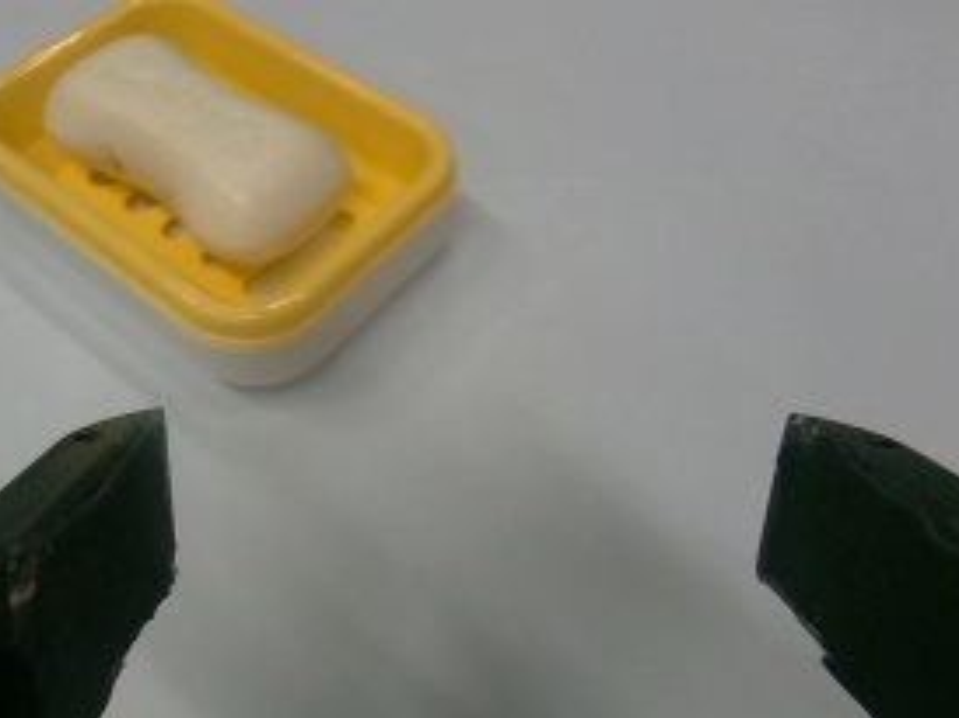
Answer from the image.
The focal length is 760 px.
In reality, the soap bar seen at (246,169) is 4cm wide.
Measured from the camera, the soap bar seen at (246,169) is 20cm away.
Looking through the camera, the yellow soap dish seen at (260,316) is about 18cm away.
